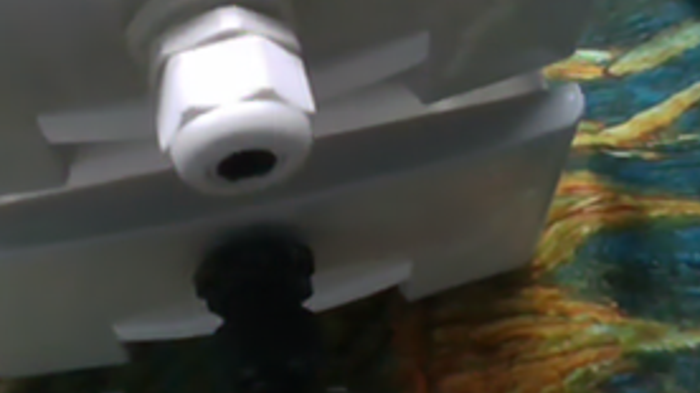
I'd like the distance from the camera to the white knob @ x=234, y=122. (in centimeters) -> 19.3 cm
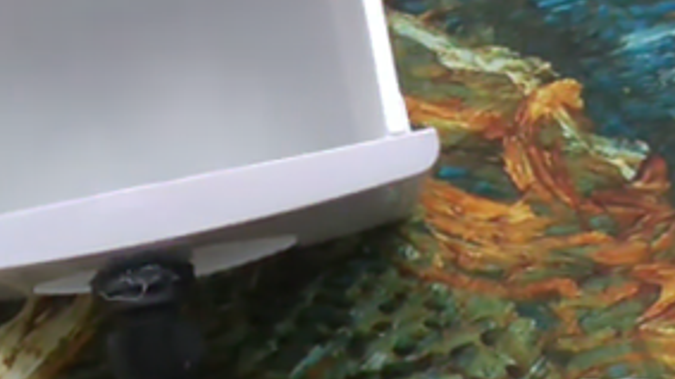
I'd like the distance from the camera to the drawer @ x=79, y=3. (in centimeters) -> 38.2 cm
